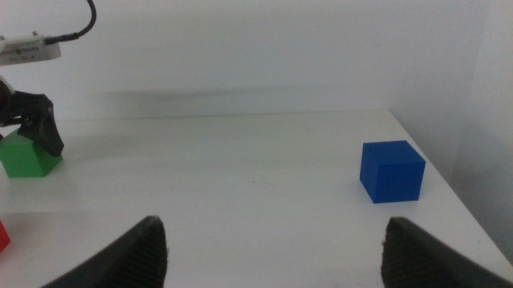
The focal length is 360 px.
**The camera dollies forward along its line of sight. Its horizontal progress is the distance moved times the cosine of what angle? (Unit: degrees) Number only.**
26

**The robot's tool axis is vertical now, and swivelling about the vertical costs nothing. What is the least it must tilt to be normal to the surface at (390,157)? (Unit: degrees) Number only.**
2

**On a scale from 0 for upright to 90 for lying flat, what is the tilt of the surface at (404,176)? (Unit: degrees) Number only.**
2

